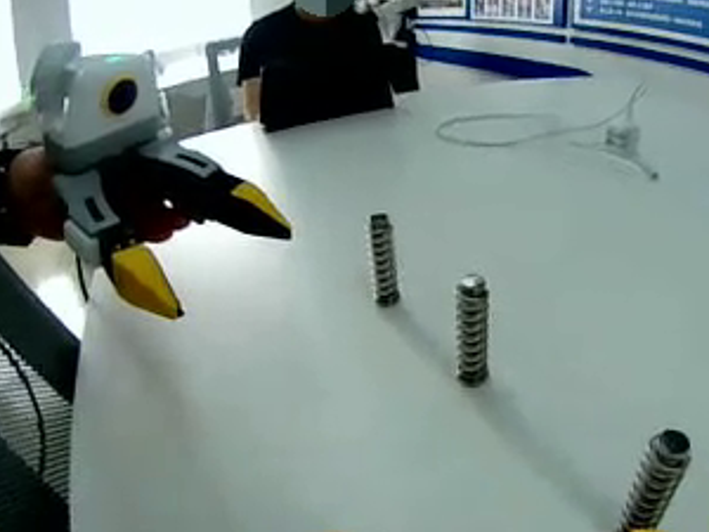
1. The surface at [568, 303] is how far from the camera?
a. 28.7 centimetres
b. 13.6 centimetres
a. 28.7 centimetres
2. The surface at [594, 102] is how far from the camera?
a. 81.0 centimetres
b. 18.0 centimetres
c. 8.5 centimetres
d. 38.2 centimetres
a. 81.0 centimetres
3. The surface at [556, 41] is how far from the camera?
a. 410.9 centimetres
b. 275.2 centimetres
b. 275.2 centimetres
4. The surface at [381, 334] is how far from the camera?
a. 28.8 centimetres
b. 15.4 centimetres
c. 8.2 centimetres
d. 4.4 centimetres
a. 28.8 centimetres
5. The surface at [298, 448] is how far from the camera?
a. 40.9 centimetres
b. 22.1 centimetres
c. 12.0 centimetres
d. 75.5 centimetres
b. 22.1 centimetres
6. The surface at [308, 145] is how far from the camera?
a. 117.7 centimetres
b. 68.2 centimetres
b. 68.2 centimetres
